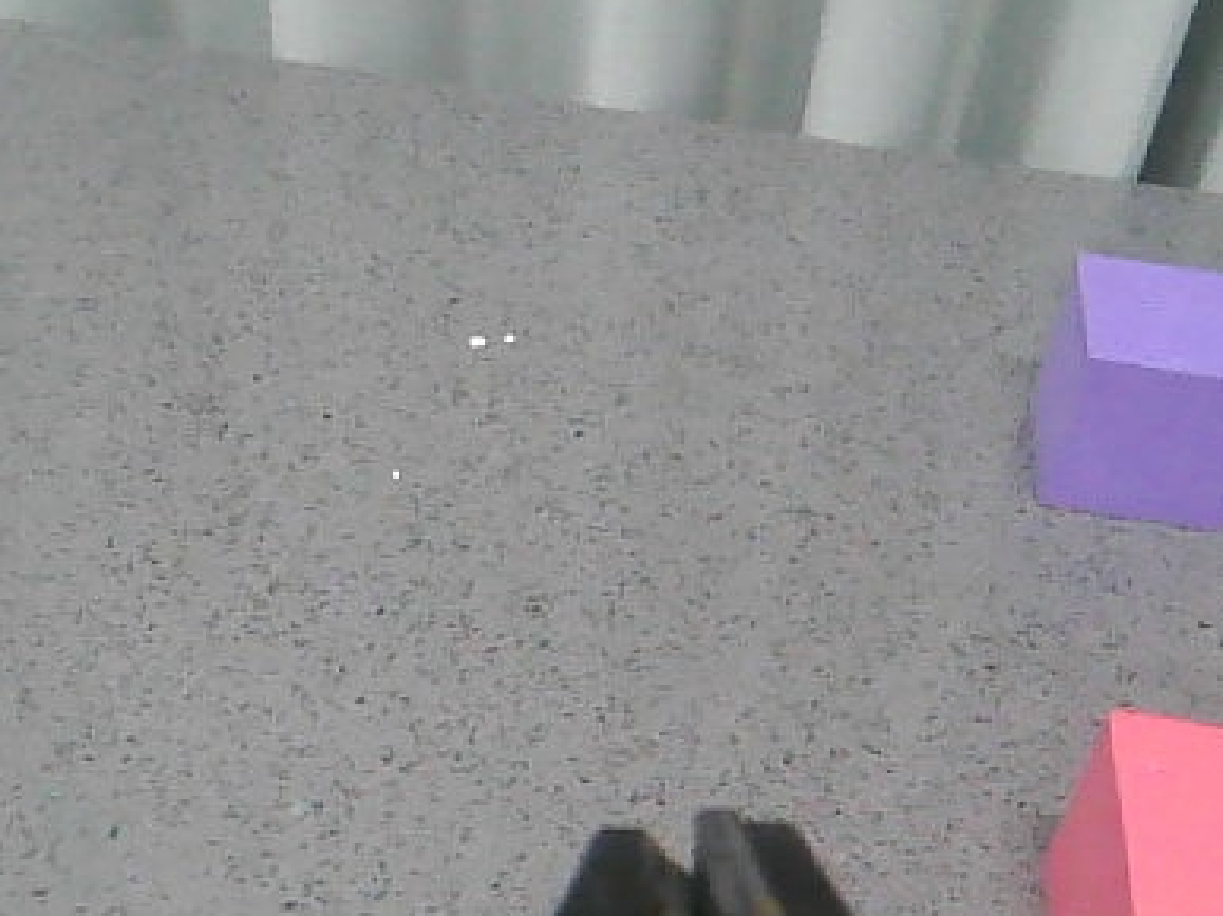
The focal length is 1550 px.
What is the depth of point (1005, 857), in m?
0.396
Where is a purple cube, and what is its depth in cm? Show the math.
Position in the image: (1167, 375)
Edges: (1145, 517), (1182, 269)
Span in the image = sqrt((1182 - 1145)**2 + (517 - 269)**2) = 251 px
Physical span ~ 7.9 cm
Distance = focal length * physical span / span in the image = 1550 * 7.9 / 251 = 48.8 cm
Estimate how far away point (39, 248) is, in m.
0.543
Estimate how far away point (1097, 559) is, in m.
0.482
